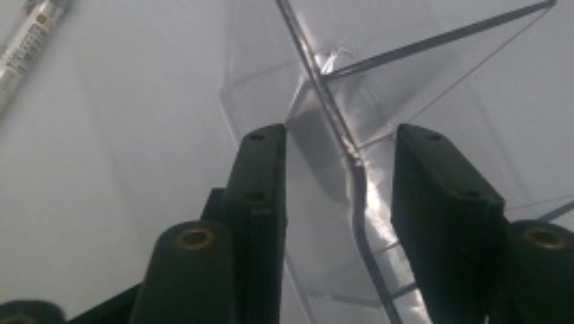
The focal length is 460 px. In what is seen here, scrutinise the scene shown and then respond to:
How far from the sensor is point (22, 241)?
6.06 inches

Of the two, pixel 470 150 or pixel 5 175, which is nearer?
pixel 5 175

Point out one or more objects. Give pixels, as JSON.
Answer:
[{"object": "clear divided holder", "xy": [436, 37]}]

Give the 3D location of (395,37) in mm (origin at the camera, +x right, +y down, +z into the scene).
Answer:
(48, -55, 199)

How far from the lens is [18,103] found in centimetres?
16.4

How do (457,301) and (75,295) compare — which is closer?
(457,301)

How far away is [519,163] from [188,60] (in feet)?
0.472

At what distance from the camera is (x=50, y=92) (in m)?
0.167

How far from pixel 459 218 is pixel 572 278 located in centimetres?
1.7

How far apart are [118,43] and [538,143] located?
18.0 cm

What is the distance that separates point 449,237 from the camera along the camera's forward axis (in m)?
0.074

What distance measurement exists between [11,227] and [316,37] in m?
0.133

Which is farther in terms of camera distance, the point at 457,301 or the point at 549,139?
the point at 549,139

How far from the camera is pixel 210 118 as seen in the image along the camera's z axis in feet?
0.575

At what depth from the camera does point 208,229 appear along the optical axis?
70mm

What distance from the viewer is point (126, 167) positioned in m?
0.166

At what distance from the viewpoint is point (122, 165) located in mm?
165

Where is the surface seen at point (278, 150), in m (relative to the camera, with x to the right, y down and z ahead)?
(-0.002, -0.002, 0.092)
